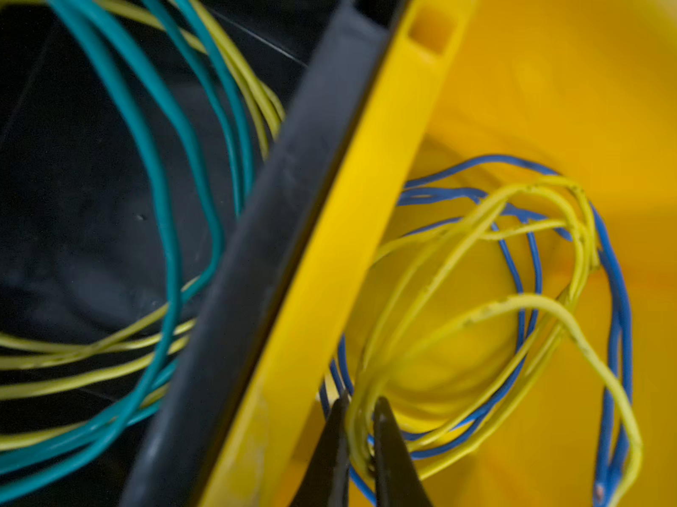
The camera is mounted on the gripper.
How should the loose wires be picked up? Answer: Gently, without tugging on tangles.
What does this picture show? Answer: A dark gripper reaches toward yellow and blue wires in a yellow bin, next to a black bin holding teal and yellow wires.
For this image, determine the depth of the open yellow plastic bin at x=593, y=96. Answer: 68 millimetres.
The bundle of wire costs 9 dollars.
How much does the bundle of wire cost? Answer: 9 dollars.
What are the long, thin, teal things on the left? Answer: Wires or cables.
